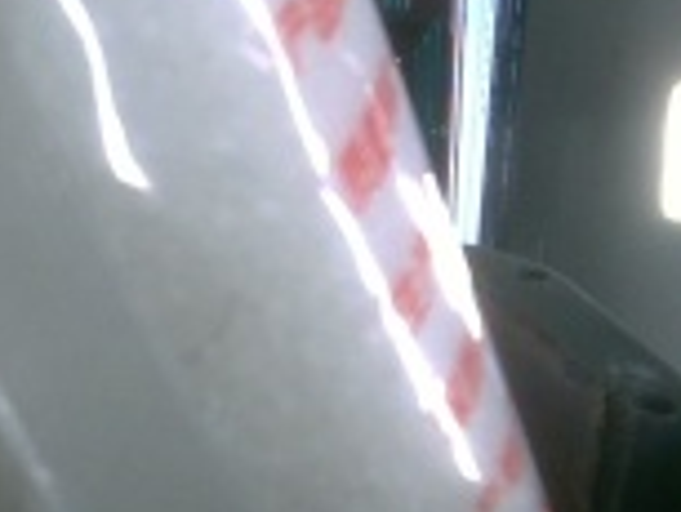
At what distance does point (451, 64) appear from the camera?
7.975 feet

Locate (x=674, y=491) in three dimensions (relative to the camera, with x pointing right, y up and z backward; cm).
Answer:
(2.4, -1.7, -7.8)

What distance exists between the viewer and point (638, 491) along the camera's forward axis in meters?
0.078

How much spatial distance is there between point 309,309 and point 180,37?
1.7 cm

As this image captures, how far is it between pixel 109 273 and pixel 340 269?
14mm

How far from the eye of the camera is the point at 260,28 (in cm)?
5.3

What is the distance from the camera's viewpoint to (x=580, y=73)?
2.565 m

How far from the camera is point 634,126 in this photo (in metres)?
2.459

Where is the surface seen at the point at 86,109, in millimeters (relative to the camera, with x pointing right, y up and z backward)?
(-13, 8, -50)

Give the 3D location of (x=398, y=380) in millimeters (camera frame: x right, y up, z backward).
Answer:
(3, -8, -61)

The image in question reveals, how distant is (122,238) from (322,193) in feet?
0.040

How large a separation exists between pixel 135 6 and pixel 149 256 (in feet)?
0.044

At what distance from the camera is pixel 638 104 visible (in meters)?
2.438

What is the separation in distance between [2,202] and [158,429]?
0.016 meters

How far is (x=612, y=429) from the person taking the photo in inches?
3.08

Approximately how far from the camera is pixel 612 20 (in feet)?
8.113

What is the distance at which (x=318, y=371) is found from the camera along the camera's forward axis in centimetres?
5.9
